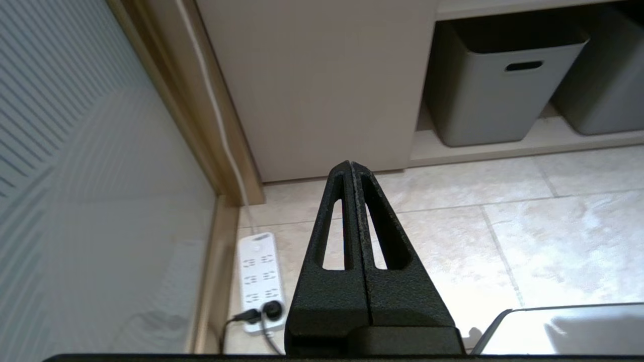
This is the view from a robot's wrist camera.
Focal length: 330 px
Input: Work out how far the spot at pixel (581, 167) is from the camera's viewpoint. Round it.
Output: The depth is 91 cm.
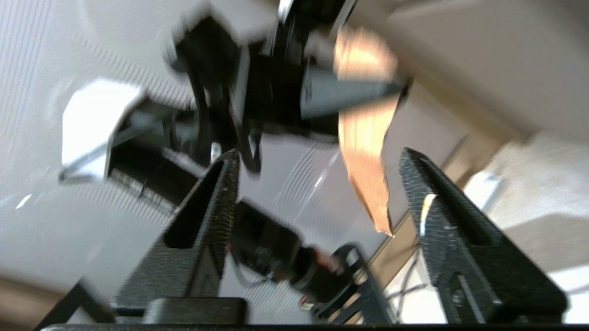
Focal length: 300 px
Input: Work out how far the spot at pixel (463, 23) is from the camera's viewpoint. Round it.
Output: The depth is 42 cm.
